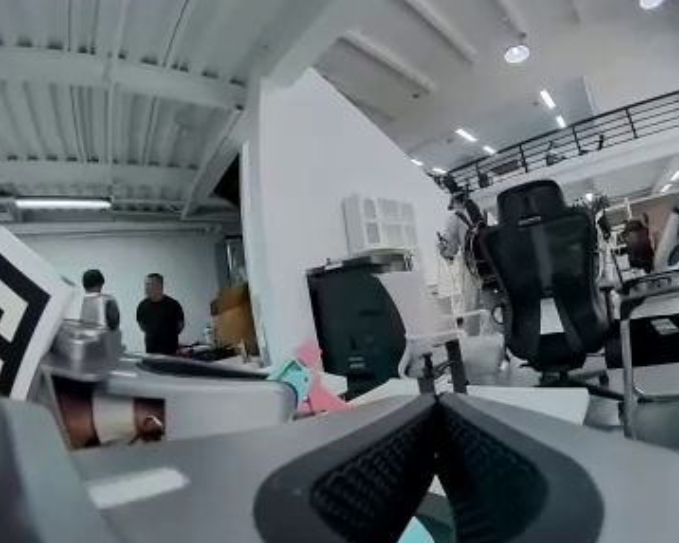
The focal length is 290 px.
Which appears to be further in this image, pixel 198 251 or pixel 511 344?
pixel 198 251

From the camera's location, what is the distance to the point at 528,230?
3.191 ft

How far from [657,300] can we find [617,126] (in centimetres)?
502.9

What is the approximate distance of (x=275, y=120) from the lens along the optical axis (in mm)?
1797

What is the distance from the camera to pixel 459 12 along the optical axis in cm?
367.5

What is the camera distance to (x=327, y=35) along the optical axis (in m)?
1.42

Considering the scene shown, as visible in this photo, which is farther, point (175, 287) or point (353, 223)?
point (175, 287)

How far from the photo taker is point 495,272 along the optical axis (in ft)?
3.76

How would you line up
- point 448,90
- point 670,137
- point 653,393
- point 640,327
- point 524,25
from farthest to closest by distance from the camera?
point 448,90, point 524,25, point 670,137, point 653,393, point 640,327

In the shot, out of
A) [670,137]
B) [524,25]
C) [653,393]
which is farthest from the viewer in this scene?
[524,25]

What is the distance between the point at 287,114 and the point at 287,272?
1.05m

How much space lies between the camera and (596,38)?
275.1 cm

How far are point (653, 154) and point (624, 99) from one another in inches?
46.21

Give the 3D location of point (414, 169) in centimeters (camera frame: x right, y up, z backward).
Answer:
(107.9, 155.6, -409.8)

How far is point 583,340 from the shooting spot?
0.87 meters

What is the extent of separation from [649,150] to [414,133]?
5168mm

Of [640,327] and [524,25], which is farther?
[524,25]

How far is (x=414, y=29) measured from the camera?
4.31 meters

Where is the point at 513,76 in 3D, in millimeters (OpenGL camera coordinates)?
(3198, 3974, -4250)

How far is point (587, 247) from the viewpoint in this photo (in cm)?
83.6

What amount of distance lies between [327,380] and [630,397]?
1149 mm

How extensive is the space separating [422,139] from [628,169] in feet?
15.13

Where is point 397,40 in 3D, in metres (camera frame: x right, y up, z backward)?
(0.830, 4.545, -4.642)
